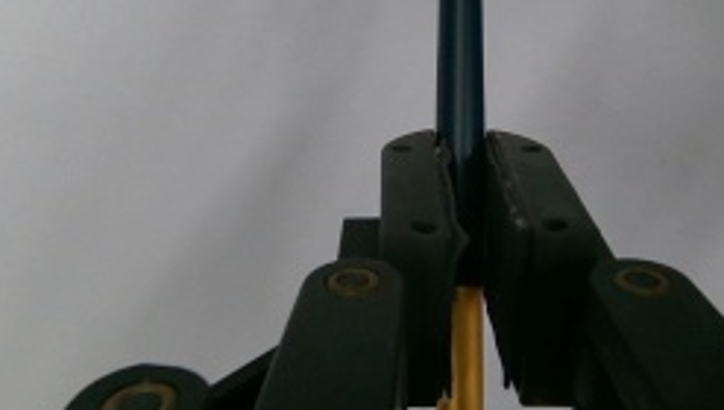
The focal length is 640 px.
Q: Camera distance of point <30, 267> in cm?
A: 17.9
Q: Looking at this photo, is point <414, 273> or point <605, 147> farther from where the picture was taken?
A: point <605, 147>
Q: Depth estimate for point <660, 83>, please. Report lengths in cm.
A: 16.9
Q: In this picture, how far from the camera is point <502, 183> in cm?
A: 9.0
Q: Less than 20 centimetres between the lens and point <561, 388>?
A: yes
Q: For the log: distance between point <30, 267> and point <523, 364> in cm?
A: 14.6
